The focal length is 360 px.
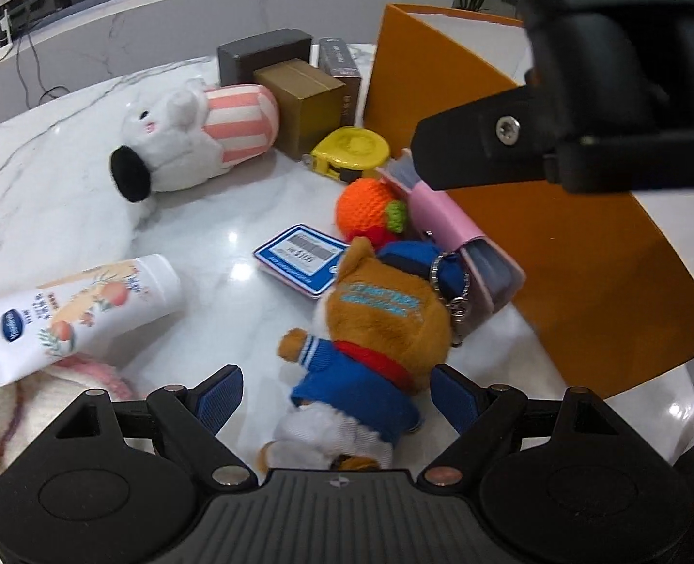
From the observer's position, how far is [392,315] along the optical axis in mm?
146

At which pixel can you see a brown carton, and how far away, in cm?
(304, 101), 21.5 cm

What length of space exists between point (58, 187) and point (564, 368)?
1.317 ft

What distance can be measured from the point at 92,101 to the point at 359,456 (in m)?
0.42

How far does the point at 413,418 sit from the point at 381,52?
23.9cm

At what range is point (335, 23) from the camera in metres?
1.04

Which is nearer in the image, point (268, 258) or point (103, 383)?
point (103, 383)

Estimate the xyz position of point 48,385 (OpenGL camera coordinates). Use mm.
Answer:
(-132, -47, -114)

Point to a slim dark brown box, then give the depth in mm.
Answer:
[340, 65], 247 mm

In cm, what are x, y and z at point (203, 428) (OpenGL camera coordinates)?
(-3.3, -3.4, -7.4)

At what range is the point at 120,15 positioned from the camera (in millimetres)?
700

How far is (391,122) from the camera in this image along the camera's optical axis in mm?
254

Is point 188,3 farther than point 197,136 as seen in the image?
Yes

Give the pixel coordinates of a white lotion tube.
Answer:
[76,312]

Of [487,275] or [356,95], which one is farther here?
[356,95]

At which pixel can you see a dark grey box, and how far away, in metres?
[260,55], 0.221 metres

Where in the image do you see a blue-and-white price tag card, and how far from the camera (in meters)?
[299,256], 0.197 meters

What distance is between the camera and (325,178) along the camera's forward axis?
25.4 cm

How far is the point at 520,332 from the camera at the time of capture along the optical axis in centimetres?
21.0

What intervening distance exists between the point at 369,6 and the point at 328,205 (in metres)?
1.21

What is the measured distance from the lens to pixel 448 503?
0.169 ft

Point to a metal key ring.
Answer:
(458, 309)

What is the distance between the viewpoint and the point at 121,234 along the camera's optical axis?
0.682ft
